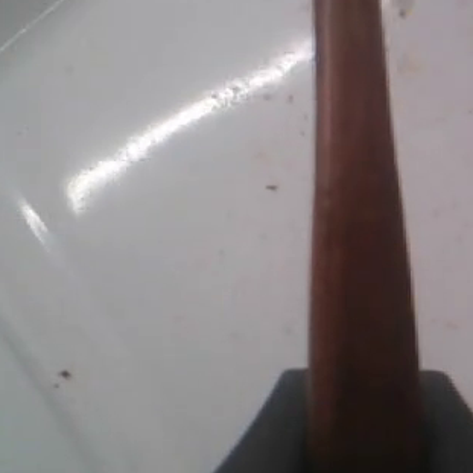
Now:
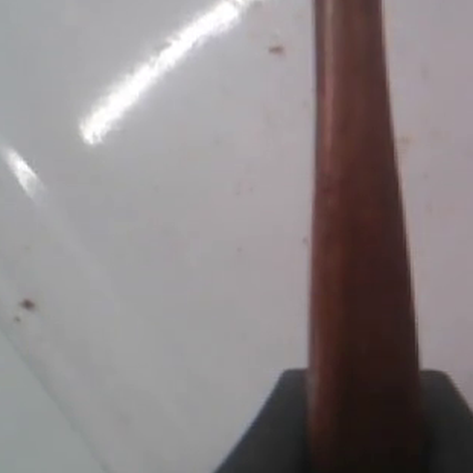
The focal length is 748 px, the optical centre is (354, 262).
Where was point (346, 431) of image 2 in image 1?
moved
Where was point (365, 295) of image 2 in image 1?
moved
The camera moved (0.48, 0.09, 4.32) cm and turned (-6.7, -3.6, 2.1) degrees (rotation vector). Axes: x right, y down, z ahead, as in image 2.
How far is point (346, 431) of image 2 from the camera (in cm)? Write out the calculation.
In image 1: it moved, so can't triangulate
Depth by eye ~ 9.9 cm
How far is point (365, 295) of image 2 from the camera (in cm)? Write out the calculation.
In image 1: it moved, so can't triangulate
Depth by eye ~ 10.0 cm
